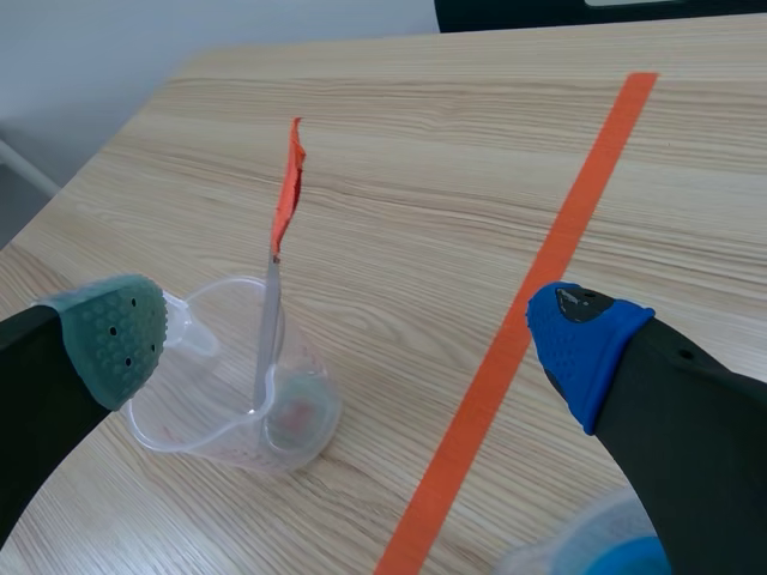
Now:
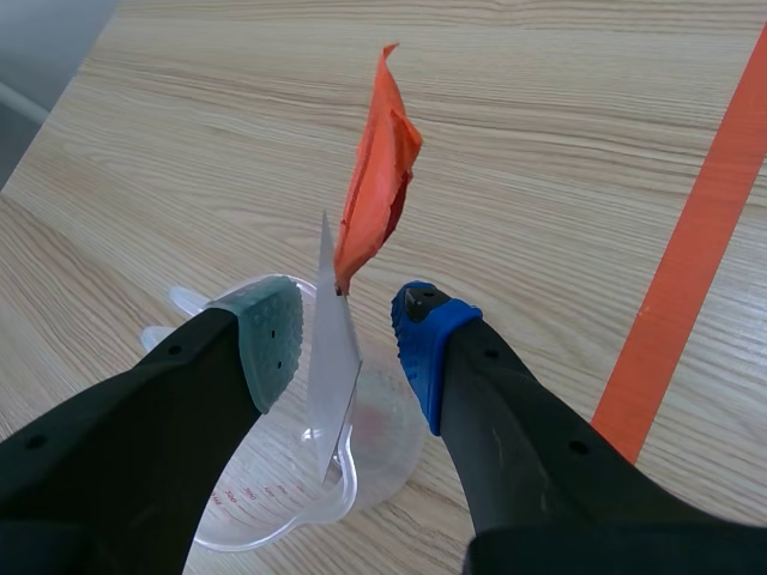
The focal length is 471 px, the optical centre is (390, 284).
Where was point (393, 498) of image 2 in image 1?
[310, 468]
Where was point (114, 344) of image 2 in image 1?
hidden
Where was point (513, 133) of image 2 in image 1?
[429, 210]
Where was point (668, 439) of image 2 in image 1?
[510, 413]
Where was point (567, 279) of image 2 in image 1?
[454, 308]
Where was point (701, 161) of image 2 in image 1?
[547, 231]
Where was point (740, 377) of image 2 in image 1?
hidden
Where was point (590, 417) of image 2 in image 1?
[459, 401]
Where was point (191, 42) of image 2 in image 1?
[200, 135]
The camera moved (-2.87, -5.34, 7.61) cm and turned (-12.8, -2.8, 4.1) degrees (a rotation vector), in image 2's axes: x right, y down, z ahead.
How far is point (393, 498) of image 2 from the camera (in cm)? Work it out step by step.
In image 1: (310, 468)
Lens distortion: small
With the camera's turn undone = (310, 468) rotated by (12.8, 2.8, -4.1) degrees = (346, 358)
Disparity in y = 358 - 498 = -140 px
Pixels from centre = 358 - 284 = 74 px
Depth = (focal length · move down - pixels from centre · move ahead) / disparity = (471 · (-5.34) - 74 · 7.61) / (-140) = (-2515.14 - 563.14) / (-140) = -3078.28 / (-140) = 22.0 cm
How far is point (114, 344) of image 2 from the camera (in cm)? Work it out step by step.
In image 1: hidden, so can't triangulate
Depth by eye ≈ 35.4 cm
